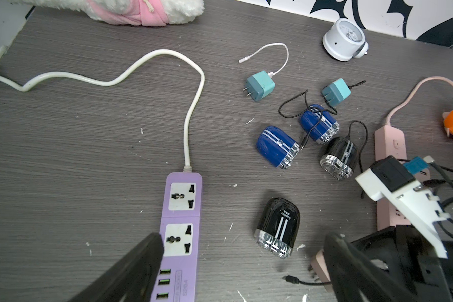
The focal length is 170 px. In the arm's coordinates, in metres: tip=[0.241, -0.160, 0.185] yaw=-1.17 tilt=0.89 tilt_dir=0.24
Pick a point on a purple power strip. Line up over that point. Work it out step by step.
Purple power strip: pixel (173, 290)
Going straight down, the gripper lands at: (218, 232)
Offset right in the image ≈ -0.050 m
Offset up in the image ≈ -0.055 m
Image right, in the arm's axes = (cos(yaw), sin(yaw)) = (cos(-1.17), sin(-1.17)) = (0.390, -0.921)
Image up, in the arm's axes = (-sin(yaw), cos(yaw)) = (0.921, 0.390)
Move = offset right · image right + offset up · image up = -0.050 · (0.390, -0.921) + (-0.055) · (0.921, 0.390) = (-0.070, 0.025) m
Goal = tip + move = (0.241, -0.160) + (-0.070, 0.025) = (0.171, -0.135) m
Distance to move = √((-0.070)² + 0.025²) = 0.074 m
Lined up to begin with (within 0.02 m)? 0.074 ≥ 0.02, so no
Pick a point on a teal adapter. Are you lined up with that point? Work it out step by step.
Teal adapter: pixel (259, 83)
Going straight down, the gripper lands at: (218, 232)
Offset right in the image ≈ 0.067 m
Offset up in the image ≈ 0.242 m
Image right, in the arm's axes = (cos(yaw), sin(yaw)) = (cos(-1.17), sin(-1.17)) = (0.390, -0.921)
Image up, in the arm's axes = (-sin(yaw), cos(yaw)) = (0.921, 0.390)
Move = offset right · image right + offset up · image up = 0.067 · (0.390, -0.921) + 0.242 · (0.921, 0.390) = (0.249, 0.033) m
Goal = tip + move = (0.241, -0.160) + (0.249, 0.033) = (0.490, -0.127) m
Distance to move = √(0.249² + 0.033²) = 0.251 m
Lined up (within 0.02 m)? 0.251 ≥ 0.02, so no
